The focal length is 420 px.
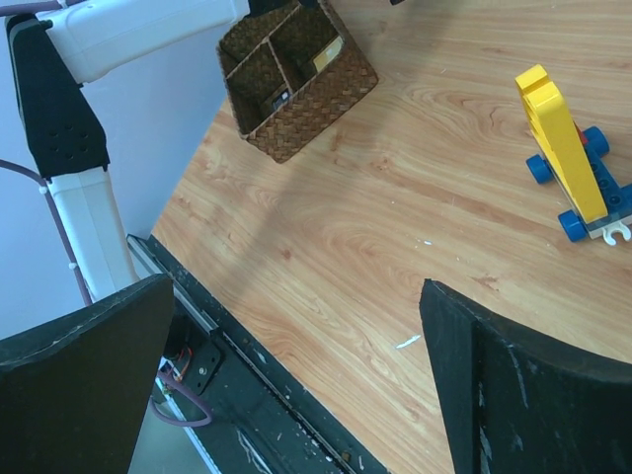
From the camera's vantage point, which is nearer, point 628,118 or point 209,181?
point 628,118

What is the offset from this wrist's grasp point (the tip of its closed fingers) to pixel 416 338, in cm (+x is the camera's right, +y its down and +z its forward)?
(10.8, 8.5, 27.8)

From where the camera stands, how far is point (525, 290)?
380 mm

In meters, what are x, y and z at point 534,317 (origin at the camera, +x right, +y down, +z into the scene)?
(0.190, 0.070, 0.369)

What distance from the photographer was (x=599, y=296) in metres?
0.34

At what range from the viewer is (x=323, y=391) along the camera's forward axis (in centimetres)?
47.2

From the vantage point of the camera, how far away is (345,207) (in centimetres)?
53.7

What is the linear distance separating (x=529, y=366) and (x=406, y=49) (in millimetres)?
561

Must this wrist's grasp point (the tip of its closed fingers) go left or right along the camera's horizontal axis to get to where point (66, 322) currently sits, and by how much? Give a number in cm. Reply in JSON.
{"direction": "left", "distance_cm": 5.2}

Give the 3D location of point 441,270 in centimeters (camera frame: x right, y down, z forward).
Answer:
(12.8, 3.4, 43.4)

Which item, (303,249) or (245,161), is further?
(245,161)

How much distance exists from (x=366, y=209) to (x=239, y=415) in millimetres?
302

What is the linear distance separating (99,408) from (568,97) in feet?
1.53

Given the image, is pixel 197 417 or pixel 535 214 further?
pixel 197 417

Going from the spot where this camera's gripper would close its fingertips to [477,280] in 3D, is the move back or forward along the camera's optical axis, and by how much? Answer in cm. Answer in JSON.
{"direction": "forward", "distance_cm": 25.9}

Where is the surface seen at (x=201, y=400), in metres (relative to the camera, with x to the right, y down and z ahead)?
(-0.152, 0.217, 0.561)

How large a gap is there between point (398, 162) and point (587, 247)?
0.22 meters

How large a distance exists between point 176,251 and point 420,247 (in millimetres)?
451

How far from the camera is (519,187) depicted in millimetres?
413

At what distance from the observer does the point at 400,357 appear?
16.93 inches

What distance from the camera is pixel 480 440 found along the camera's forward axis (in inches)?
3.78

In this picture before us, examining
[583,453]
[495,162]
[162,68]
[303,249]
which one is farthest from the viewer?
[162,68]

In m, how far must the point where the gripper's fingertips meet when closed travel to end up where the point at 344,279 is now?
0.36

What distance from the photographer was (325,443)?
1.495 ft

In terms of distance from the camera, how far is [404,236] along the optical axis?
0.47 m

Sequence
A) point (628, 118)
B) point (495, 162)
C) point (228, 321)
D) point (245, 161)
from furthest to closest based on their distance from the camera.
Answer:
point (245, 161) > point (228, 321) > point (495, 162) > point (628, 118)

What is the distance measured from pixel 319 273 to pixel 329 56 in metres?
0.31
